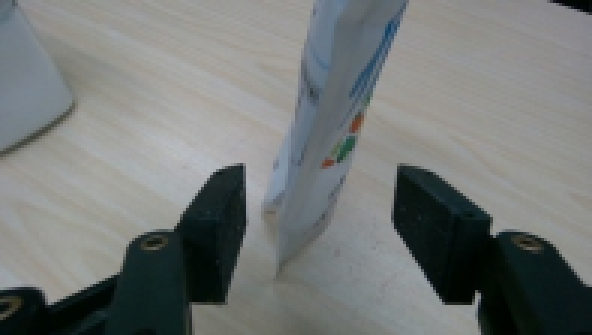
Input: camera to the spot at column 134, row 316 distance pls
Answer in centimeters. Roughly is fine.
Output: 5 centimeters
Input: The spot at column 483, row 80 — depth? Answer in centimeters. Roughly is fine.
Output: 28 centimeters
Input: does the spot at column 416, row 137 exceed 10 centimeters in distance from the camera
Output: yep
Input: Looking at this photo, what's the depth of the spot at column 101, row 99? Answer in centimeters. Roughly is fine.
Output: 21 centimeters
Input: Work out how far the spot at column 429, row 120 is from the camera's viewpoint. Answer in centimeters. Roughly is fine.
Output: 24 centimeters
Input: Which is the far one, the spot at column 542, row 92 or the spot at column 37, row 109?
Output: the spot at column 542, row 92
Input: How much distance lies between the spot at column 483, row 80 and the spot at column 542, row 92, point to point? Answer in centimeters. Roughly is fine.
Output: 6 centimeters
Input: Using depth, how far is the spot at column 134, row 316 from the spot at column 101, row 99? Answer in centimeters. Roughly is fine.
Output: 21 centimeters
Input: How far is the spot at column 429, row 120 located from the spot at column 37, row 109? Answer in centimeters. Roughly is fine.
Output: 26 centimeters
